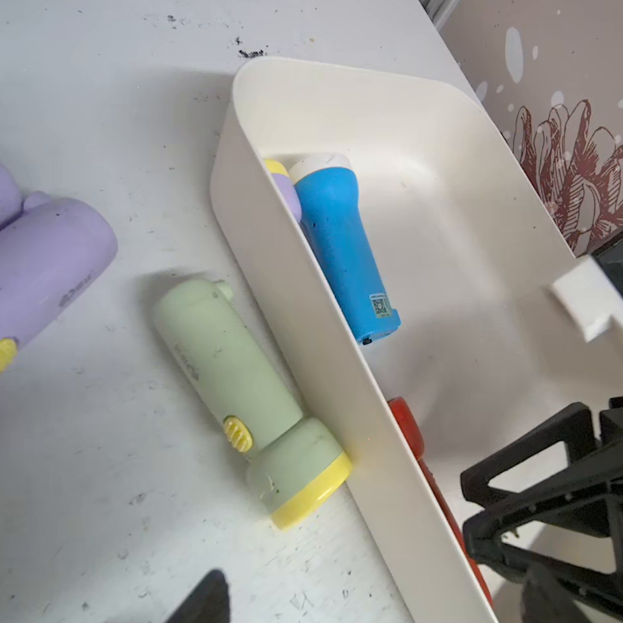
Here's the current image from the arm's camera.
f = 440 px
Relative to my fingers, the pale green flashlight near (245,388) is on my left.
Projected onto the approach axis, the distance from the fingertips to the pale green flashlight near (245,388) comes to 0.112 meters.
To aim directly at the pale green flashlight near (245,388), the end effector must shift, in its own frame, down.
